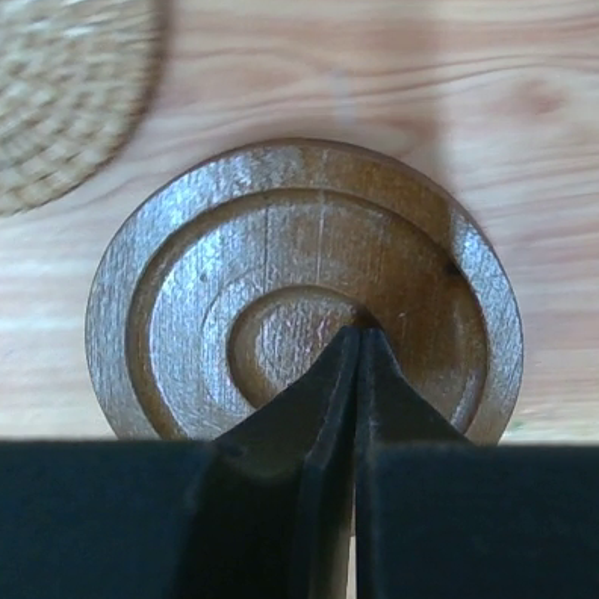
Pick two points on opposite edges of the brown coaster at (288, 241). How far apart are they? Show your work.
Physical span ≈ 10.2 cm
Edge pixels: (93, 287), (512, 292)
Span in pixels = sqrt((512 - 93)^2 + (292 - 287)^2) = 419 px
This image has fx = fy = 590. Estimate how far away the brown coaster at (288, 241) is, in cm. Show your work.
Distance from the camera = focal length * physical span / span in pixels = 590 * 10.2 / 419 = 14.4 cm
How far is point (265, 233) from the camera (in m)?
0.140
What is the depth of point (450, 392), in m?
0.150
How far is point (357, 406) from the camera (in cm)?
9.7
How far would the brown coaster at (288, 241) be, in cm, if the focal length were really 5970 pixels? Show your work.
Distance from the camera = focal length * physical span / span in pixels = 5970 * 10.2 / 419 = 145.3 cm
